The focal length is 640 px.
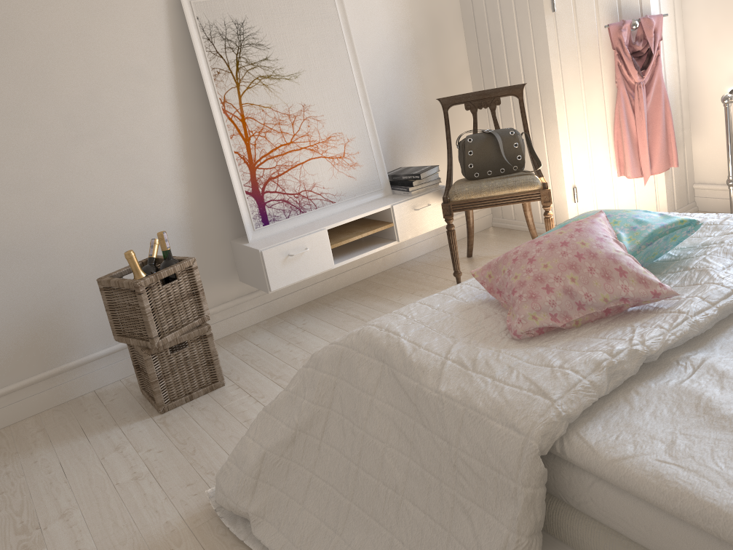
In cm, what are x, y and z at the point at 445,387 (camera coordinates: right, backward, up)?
(16, -133, -23)

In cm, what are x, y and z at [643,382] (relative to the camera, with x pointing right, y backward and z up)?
(51, -122, -20)

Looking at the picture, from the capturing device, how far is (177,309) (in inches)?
99.0

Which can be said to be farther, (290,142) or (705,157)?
(705,157)

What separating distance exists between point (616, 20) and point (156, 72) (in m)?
2.29

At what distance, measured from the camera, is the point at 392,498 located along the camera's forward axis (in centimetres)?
143

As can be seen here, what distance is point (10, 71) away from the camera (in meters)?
2.46

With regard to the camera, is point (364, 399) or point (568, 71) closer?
point (364, 399)

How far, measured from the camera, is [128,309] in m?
2.47

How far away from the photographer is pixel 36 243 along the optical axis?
8.63 feet

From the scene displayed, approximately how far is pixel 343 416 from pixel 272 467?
0.27 m

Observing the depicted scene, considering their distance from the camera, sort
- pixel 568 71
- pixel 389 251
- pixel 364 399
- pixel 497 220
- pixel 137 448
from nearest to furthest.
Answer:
pixel 364 399
pixel 137 448
pixel 568 71
pixel 389 251
pixel 497 220

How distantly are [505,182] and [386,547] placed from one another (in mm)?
2038

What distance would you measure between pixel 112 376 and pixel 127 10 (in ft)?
5.23

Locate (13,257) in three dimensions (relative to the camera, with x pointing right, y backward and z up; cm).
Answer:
(-142, -259, 7)

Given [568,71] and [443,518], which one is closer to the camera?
[443,518]

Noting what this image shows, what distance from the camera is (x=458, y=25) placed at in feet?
12.1

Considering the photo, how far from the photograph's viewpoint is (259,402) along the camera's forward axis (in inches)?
97.5

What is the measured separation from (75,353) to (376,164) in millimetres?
1685

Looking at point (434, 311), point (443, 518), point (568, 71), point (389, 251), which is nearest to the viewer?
point (443, 518)

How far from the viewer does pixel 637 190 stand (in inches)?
137

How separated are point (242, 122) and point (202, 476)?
5.19 feet

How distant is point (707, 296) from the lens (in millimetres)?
1385
